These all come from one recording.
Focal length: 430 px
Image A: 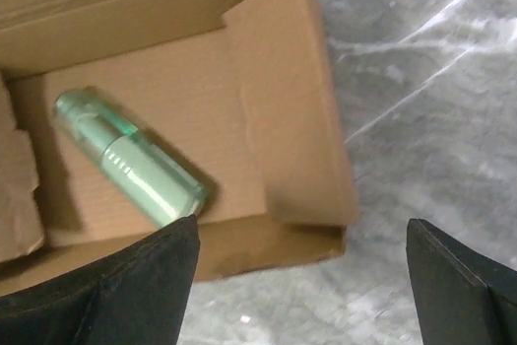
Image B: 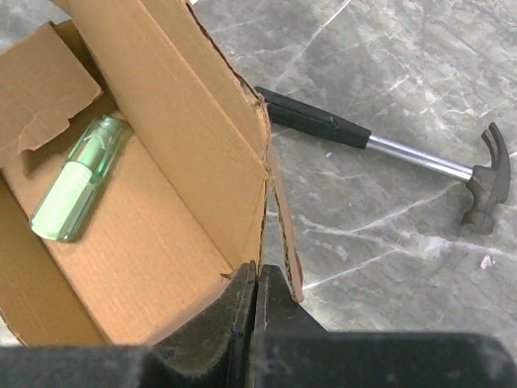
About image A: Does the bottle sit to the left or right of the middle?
left
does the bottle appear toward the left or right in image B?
left
